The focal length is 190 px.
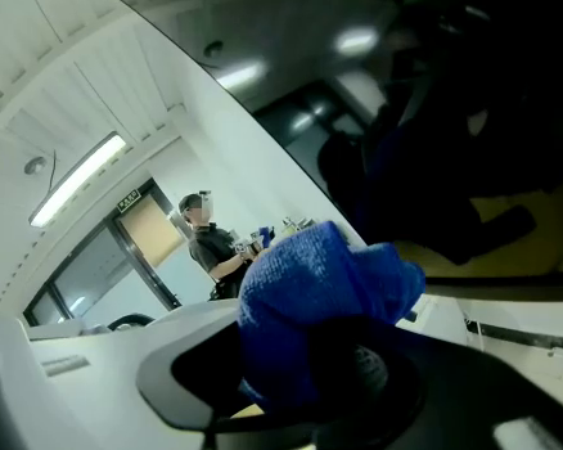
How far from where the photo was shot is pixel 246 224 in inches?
91.48

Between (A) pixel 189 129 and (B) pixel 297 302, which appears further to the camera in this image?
(A) pixel 189 129

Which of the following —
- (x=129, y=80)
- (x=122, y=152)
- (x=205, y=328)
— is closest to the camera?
(x=205, y=328)

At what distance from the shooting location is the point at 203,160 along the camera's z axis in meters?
2.102

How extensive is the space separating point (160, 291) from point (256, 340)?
2830mm

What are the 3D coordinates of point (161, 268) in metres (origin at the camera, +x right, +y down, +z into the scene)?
(-1.573, 0.573, 2.302)

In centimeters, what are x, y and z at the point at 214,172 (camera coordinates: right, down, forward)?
(-77.9, -59.7, 212.9)

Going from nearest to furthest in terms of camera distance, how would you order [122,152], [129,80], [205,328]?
[205,328] < [129,80] < [122,152]

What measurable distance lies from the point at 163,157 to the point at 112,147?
0.896 m

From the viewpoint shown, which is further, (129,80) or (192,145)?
(192,145)

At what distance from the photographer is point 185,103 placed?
179.4 centimetres

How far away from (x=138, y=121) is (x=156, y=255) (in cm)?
164.9

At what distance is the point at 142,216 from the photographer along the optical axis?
7.512 ft

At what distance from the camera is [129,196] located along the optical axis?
80.25 inches

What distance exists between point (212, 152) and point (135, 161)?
100.7 centimetres

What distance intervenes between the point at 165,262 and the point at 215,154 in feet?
5.019

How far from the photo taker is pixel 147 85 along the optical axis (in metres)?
1.427

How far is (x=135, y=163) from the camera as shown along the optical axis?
199.7 centimetres

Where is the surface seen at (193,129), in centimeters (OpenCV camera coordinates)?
(-104.1, -112.0, 203.0)

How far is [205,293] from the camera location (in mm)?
2401

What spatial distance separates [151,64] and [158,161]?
1152 mm

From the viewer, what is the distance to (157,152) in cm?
213.5

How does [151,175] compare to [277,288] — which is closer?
[277,288]
